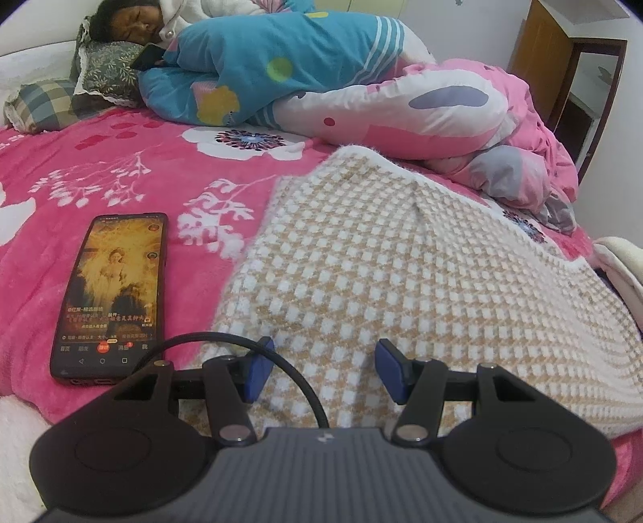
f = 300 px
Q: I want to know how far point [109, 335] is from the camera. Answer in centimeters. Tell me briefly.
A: Seen from the camera, point [109, 335] lies at a depth of 14.0 cm.
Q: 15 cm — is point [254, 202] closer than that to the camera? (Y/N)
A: N
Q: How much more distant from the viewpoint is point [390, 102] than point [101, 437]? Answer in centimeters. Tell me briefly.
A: The difference in camera distance, point [390, 102] minus point [101, 437], is 41.0 cm.
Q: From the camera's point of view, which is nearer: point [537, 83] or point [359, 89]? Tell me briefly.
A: Looking at point [537, 83] and point [359, 89], the camera sits closer to point [359, 89].
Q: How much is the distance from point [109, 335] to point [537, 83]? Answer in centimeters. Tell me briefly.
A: The distance from point [109, 335] to point [537, 83] is 282.5 cm.
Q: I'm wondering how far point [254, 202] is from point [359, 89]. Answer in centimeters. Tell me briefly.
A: Measured in 3D, the distance from point [359, 89] to point [254, 202] is 34.0 cm.
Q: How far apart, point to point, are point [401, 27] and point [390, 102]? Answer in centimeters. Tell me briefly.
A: Point [401, 27] and point [390, 102] sit about 31.1 cm from each other.
